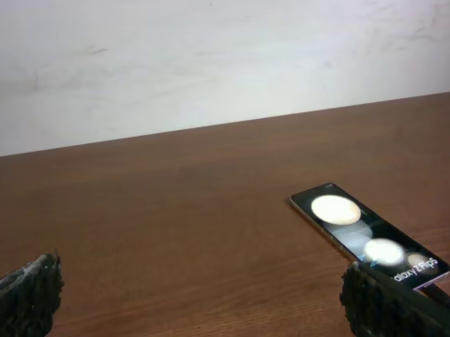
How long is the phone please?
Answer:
16.8 centimeters.
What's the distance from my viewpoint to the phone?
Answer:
32.8 centimeters.
